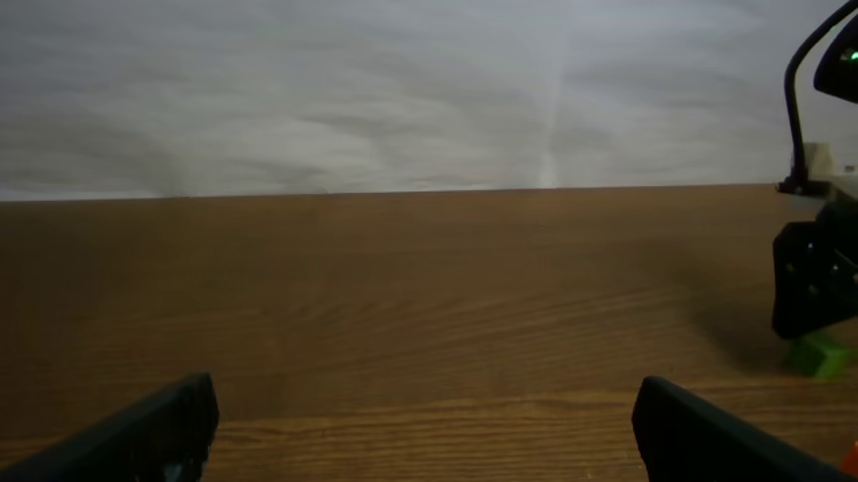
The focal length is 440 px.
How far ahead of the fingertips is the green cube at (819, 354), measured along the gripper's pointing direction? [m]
0.209 metres from the fingertips.
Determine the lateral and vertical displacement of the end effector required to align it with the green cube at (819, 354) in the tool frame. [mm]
It's 297 millimetres right and 153 millimetres down in the gripper's frame.
